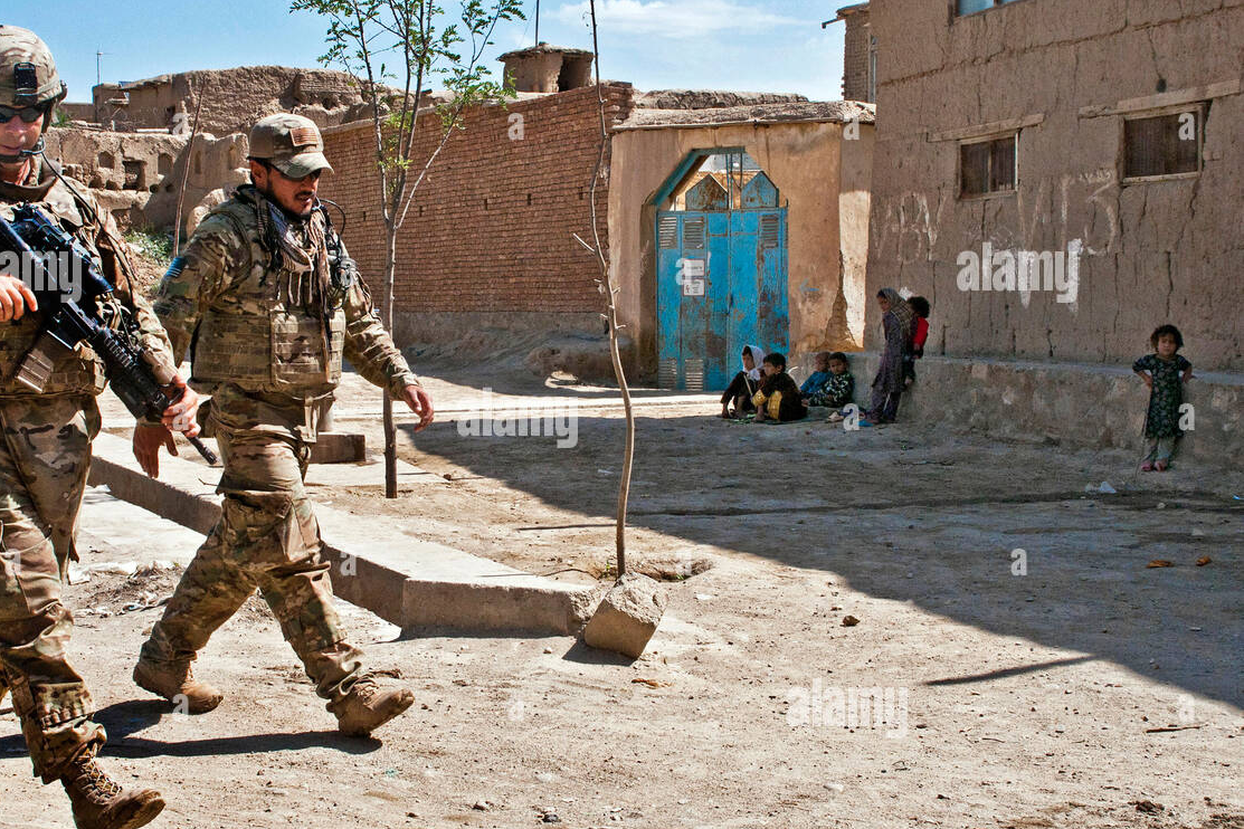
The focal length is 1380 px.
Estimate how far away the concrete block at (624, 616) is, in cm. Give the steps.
Edges: (647, 577), (605, 649)
Physical size ≈ 28.5 cm
Size in the image = √((647 − 605)² + (649 − 577)²) = 83 px
Distance = focal length × physical size ÷ size in the image = 1380 × 28.5 ÷ 83 = 473.9 cm
